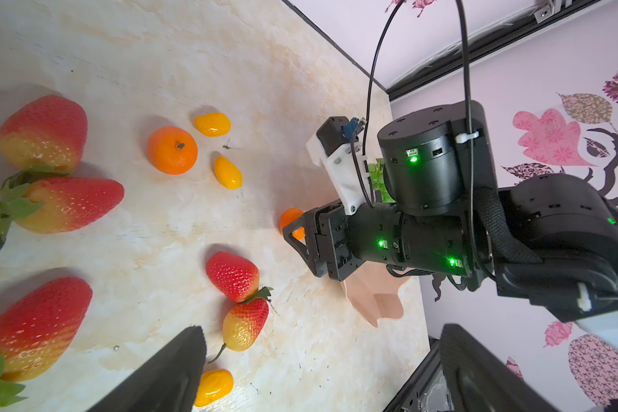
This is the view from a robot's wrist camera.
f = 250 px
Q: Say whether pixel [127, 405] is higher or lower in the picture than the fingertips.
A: Lower.
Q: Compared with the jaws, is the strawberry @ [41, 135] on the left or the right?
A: Left.
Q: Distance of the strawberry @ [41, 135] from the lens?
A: Approximately 16.3 centimetres.
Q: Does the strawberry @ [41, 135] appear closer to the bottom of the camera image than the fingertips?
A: No.
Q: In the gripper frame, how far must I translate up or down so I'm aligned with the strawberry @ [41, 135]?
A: Up 4.9 centimetres.
